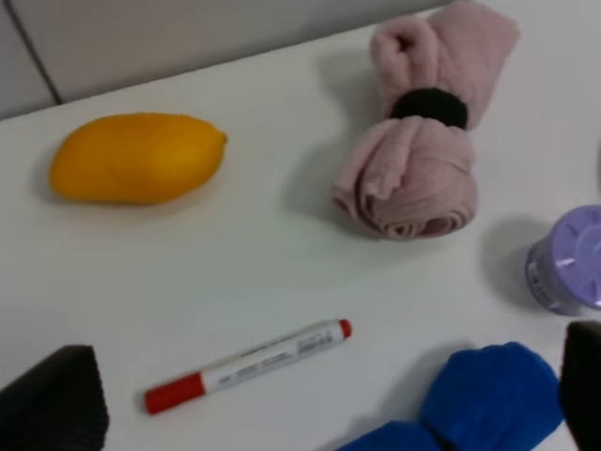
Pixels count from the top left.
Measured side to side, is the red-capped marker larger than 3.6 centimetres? no
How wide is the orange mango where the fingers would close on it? 5.9 centimetres
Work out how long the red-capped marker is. 13.3 centimetres
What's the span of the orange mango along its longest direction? 10.6 centimetres
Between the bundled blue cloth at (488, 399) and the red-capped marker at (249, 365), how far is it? 14.2 centimetres
